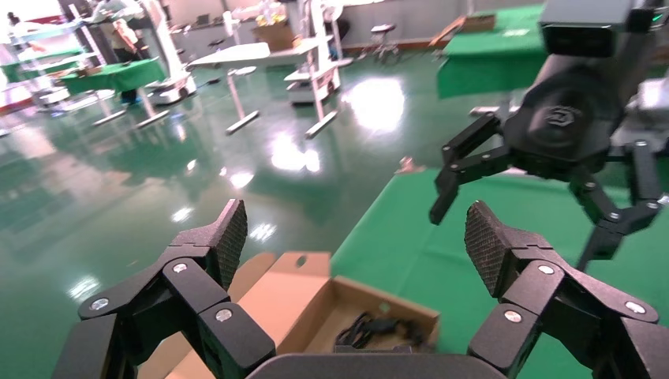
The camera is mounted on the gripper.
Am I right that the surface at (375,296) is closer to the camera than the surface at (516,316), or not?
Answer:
no
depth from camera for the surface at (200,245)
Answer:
12.1 cm
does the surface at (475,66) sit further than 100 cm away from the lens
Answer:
yes
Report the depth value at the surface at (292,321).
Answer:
52.3 cm
